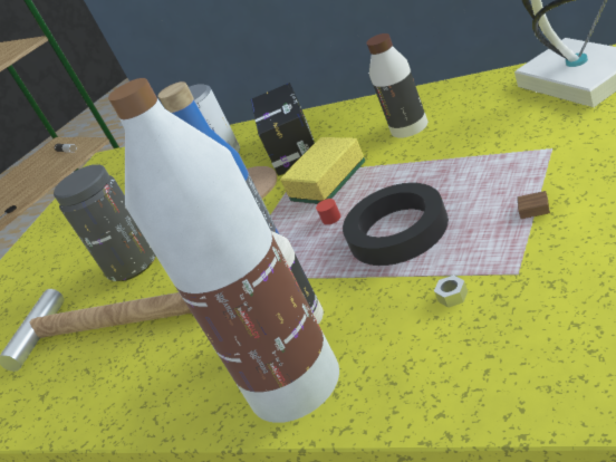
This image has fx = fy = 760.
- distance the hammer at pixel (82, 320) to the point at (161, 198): 39.8 centimetres
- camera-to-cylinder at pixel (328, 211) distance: 87.5 centimetres
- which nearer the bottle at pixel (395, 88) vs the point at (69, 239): the bottle at pixel (395, 88)
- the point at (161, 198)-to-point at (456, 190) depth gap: 29.9 centimetres
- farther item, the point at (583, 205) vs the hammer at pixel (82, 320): the hammer at pixel (82, 320)
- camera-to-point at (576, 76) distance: 89.1 centimetres
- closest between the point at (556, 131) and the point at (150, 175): the point at (150, 175)
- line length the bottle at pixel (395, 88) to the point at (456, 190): 17.6 centimetres
